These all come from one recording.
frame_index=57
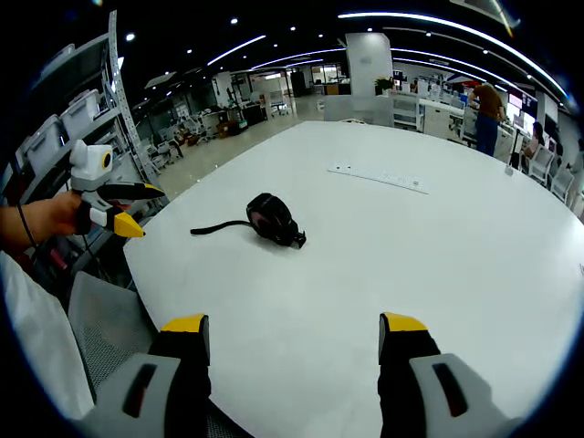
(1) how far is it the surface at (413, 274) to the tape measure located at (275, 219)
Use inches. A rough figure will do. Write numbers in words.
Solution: Ten inches.
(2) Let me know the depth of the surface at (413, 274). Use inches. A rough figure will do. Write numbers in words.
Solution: Ten inches.
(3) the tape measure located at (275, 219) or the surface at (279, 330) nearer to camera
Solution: The surface at (279, 330).
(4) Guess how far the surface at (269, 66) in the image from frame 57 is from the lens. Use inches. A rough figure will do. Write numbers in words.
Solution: One hundred eighty-two inches.
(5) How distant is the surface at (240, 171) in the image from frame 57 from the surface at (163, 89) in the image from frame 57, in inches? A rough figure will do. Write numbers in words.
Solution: Two hundred fifty-two inches.
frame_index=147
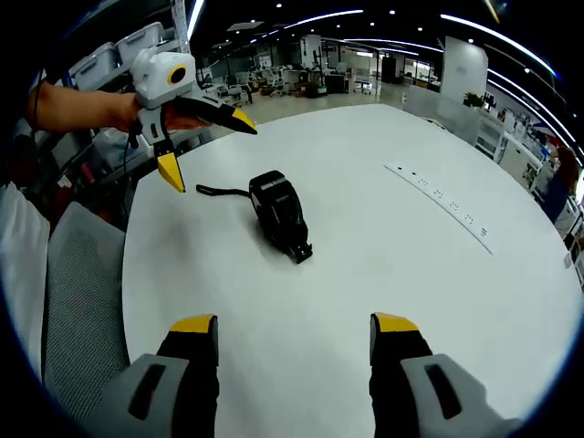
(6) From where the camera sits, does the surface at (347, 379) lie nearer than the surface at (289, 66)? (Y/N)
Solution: Y.
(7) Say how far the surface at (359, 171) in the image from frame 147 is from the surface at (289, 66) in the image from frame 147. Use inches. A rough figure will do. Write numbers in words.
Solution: Two hundred twelve inches.
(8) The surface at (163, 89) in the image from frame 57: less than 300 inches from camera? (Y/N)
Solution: Y.
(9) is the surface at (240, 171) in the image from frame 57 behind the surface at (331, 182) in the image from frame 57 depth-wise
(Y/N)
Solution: Y.
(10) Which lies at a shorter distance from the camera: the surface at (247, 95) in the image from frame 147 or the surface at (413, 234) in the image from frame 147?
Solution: The surface at (413, 234) in the image from frame 147.
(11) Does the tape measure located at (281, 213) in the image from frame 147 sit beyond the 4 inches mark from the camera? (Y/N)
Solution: Y.
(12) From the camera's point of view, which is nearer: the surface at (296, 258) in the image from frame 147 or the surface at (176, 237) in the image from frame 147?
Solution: The surface at (296, 258) in the image from frame 147.
